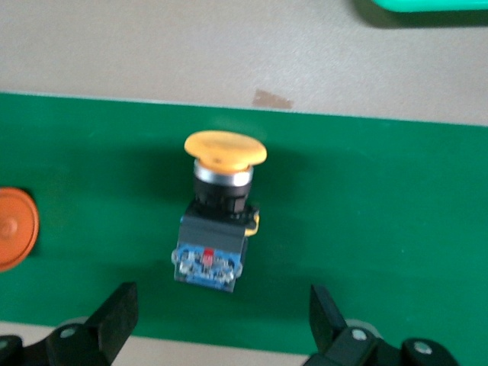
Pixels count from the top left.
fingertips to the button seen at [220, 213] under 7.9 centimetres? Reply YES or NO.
YES.

